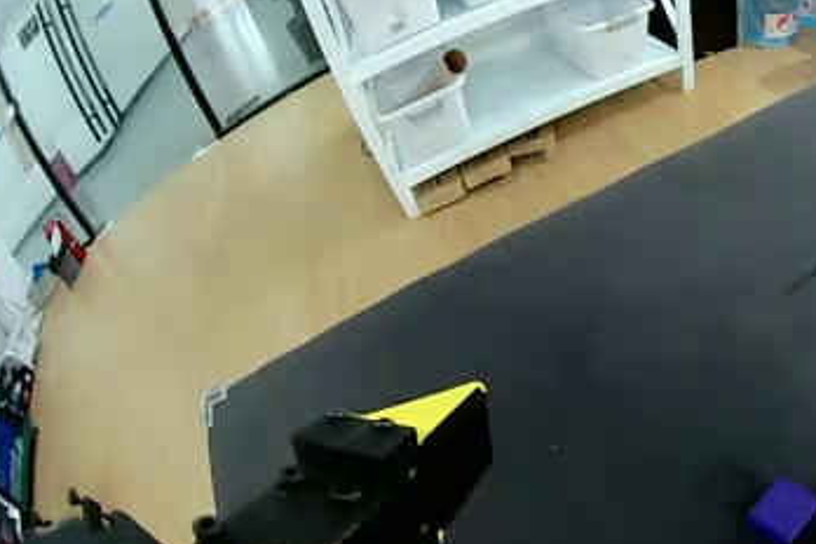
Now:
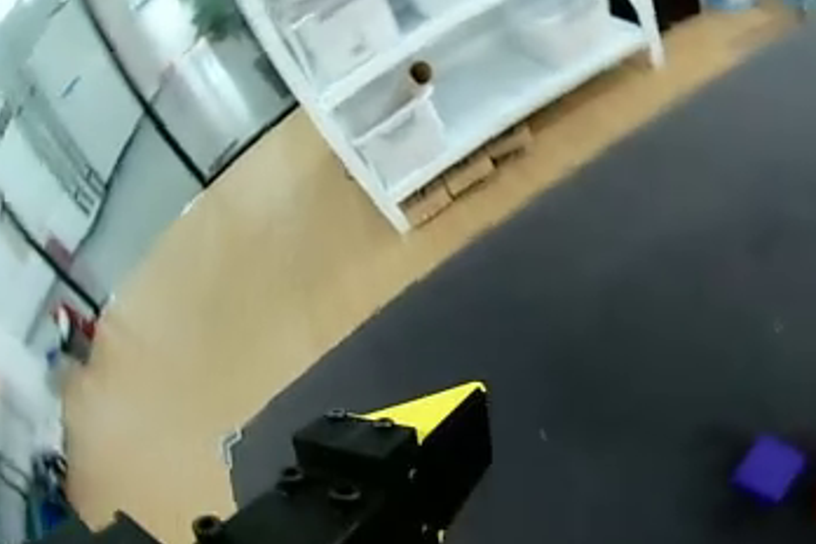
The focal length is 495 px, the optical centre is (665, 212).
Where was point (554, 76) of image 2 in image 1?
[585, 85]
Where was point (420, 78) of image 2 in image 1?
[454, 66]
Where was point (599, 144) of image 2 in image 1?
[620, 159]
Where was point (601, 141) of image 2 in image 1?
[623, 157]
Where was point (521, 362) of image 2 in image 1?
[530, 369]
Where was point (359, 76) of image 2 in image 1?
[394, 53]
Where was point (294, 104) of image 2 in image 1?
[323, 70]
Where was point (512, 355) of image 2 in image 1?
[519, 361]
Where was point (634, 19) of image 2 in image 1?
[671, 41]
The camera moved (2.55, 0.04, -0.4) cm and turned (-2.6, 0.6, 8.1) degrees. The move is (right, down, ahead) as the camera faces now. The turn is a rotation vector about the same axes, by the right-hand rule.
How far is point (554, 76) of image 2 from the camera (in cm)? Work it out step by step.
Match in image 1: (585, 85)
Lens distortion: small
With the camera's turn undone = (585, 85) rotated by (2.6, -0.6, -8.1) degrees = (560, 74)
Disparity in x = 560 - 554 = 6 px, too small to triangulate
Depth by eye ~ 161.8 cm
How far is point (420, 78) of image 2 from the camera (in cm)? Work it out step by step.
Match in image 1: (454, 66)
Lens distortion: too large to triangulate
Depth by eye ~ 125.9 cm
